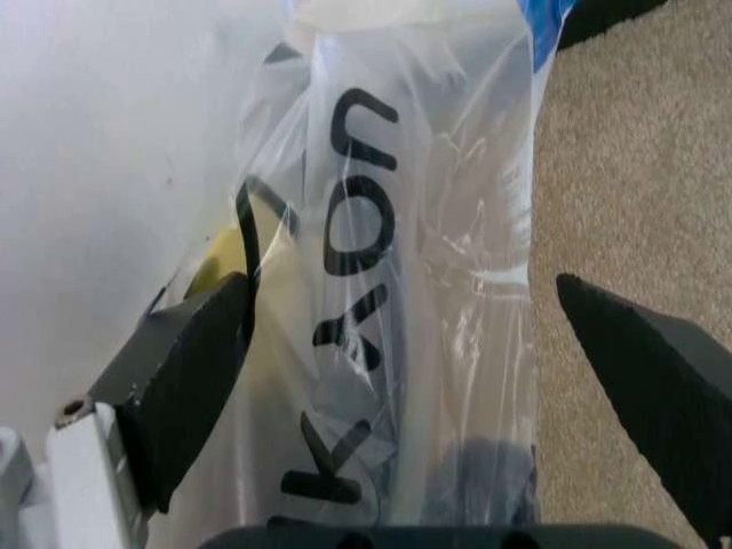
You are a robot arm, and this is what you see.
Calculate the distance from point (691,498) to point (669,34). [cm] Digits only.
45.5
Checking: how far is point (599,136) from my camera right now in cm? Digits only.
37.6
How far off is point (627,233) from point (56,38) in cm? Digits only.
51.5
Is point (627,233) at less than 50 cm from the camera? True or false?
True.
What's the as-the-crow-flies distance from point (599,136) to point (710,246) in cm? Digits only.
12.1
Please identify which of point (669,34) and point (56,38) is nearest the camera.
point (56,38)
